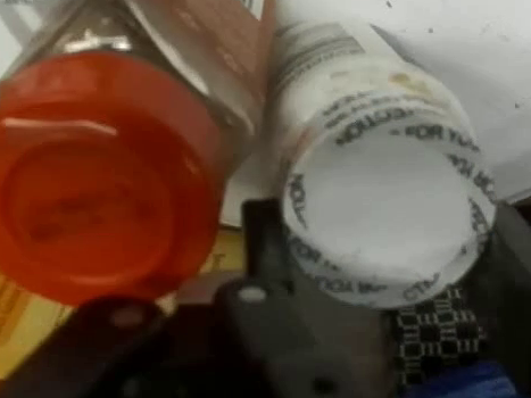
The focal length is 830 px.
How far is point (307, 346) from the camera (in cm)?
10.7
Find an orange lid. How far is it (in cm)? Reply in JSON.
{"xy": [90, 173], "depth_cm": 12.2}
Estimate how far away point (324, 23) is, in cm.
21.2
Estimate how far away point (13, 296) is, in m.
0.218
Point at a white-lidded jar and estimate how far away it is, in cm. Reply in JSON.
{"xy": [383, 179], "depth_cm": 14.2}
